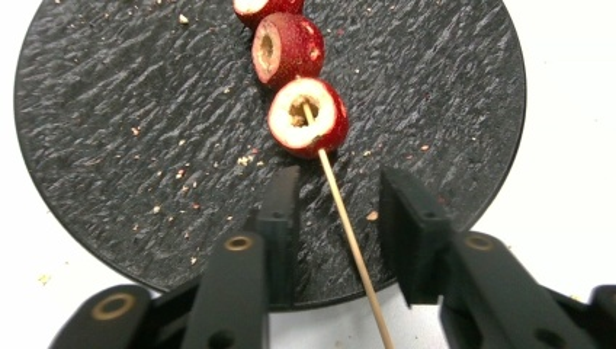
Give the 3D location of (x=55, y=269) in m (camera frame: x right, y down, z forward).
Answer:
(-0.100, 0.038, 0.124)

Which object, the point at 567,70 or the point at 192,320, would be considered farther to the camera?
the point at 567,70

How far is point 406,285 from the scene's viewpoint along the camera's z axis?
79 millimetres

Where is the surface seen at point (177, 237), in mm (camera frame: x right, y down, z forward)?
(-46, 22, 110)

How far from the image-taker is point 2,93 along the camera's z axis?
0.486 feet

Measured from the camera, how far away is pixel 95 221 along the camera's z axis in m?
0.11

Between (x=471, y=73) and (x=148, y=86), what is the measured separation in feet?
0.46

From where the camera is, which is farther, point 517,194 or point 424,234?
point 517,194

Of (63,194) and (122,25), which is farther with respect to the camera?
(122,25)

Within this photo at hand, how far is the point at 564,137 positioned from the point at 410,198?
11.9 cm

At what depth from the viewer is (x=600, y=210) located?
5.33 inches

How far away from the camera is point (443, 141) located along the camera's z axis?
0.415 feet

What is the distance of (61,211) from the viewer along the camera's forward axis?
0.11 meters

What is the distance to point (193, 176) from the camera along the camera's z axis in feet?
0.41

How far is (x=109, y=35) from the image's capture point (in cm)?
14.0

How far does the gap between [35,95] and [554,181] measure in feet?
0.72

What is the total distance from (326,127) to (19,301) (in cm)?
13.4
